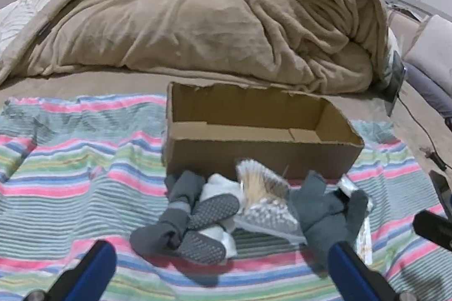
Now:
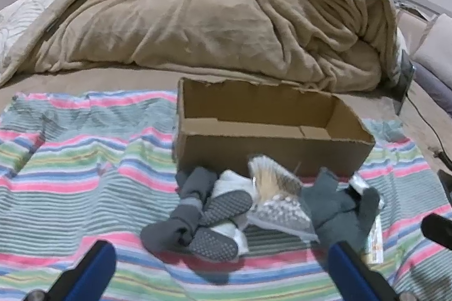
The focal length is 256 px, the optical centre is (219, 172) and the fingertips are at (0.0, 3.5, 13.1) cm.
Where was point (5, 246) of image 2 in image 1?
out of view
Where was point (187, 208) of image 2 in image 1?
[176, 212]
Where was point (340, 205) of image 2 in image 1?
[328, 207]
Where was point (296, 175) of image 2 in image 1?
[284, 178]
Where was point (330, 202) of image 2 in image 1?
[318, 205]
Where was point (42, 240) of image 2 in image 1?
[34, 244]
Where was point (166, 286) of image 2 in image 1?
[156, 289]
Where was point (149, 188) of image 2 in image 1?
[138, 192]
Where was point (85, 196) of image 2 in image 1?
[76, 200]
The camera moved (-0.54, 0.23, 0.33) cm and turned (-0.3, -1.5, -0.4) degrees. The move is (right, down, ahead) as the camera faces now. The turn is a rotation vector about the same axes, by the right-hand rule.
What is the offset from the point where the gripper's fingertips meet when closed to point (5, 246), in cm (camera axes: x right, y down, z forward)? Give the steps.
Match in image 1: out of view, so can't triangulate
Estimated depth: about 20.2 cm
Right of the camera: about -24.0 cm
Down from the camera: about 8.3 cm
From the fingertips = (right, down, depth) - fingertips = (-24.0, 8.3, 20.2) - (0.0, 3.5, 13.1) = (-24.0, 4.8, 7.1) cm
Between the fingers? no
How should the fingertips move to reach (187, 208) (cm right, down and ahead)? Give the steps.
Match in image 1: (176, 212)
Lens distortion: small
Corrected for the turn = (176, 212) rotated by (0.3, 1.5, 0.4) degrees = (183, 210)
Parallax in x = 183 - 187 = -4 px, too small to triangulate
Estimated depth: about 23.2 cm
Right of the camera = (x - centre x) * depth / focal length = (187 - 219) * 23.2 / 256 = -2.9 cm
Down from the camera = (y - centre y) * depth / focal length = (208 - 172) * 23.2 / 256 = 3.3 cm
From the fingertips = (right, down, depth) - fingertips = (-2.9, 3.3, 23.2) - (0.0, 3.5, 13.1) = (-2.9, -0.2, 10.1) cm
Between the fingers? no
